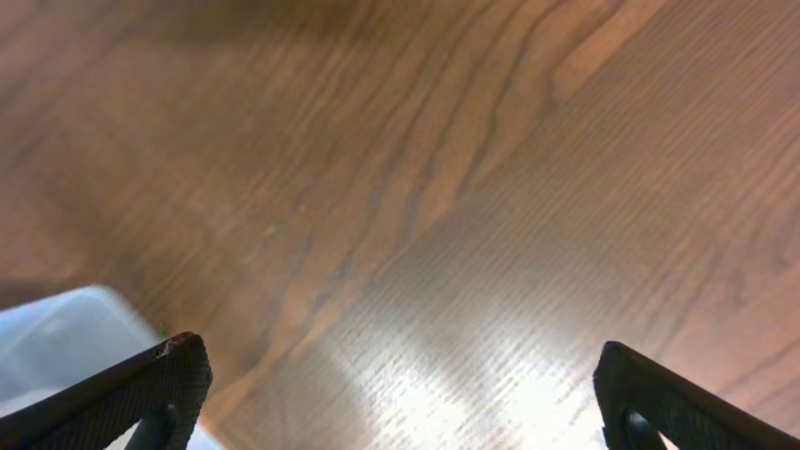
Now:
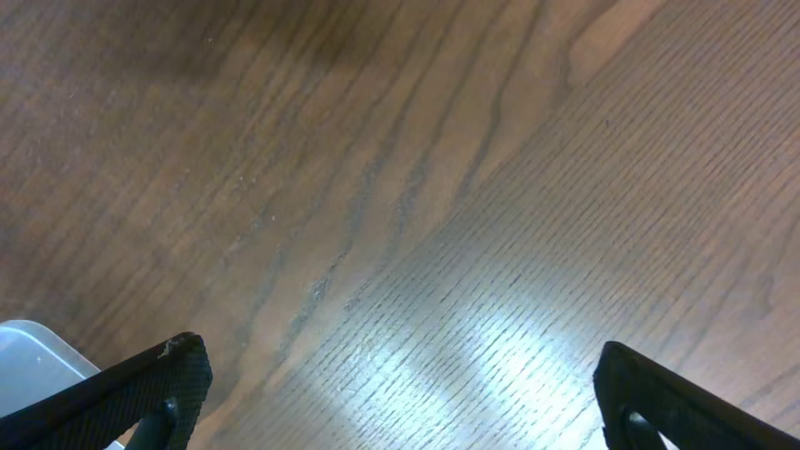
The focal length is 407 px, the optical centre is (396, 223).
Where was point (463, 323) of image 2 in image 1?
[462, 304]
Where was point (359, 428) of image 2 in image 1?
[370, 396]
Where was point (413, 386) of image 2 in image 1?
[418, 360]
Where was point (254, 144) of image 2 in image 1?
[290, 146]
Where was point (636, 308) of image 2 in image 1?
[618, 297]
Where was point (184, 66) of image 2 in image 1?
[238, 83]
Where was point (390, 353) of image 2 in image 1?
[398, 329]
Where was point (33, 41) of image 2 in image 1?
[125, 63]
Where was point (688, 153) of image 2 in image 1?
[660, 160]
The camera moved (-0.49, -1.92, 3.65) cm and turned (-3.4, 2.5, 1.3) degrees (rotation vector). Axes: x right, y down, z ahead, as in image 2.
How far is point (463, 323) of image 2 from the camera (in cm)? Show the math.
Same point in image 1: (462, 304)
Lens distortion: small
Corrected for the turn = (462, 304) rotated by (3.4, -2.5, -1.3) degrees = (445, 277)
Shift in y = 277 - 323 = -46 px
Pixels from centre = 277 - 223 = 54 px
Depth = (focal length * move down - pixels from centre * move ahead) / shift = (407 * (-1.92) - 54 * 3.65) / (-46) = (-781.44 - 197.1) / (-46) = -978.54 / (-46) = 21.3 cm
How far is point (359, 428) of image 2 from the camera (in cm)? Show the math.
Same point in image 1: (370, 396)
Lens distortion: small
Corrected for the turn = (370, 396) rotated by (3.4, -2.5, -1.3) degrees = (357, 369)
Shift in y = 369 - 428 = -59 px
Pixels from centre = 369 - 223 = 146 px
Depth = (focal length * move down - pixels from centre * move ahead) / shift = (407 * (-1.92) - 146 * 3.65) / (-59) = (-781.44 - 532.9) / (-59) = -1314.34 / (-59) = 22.3 cm
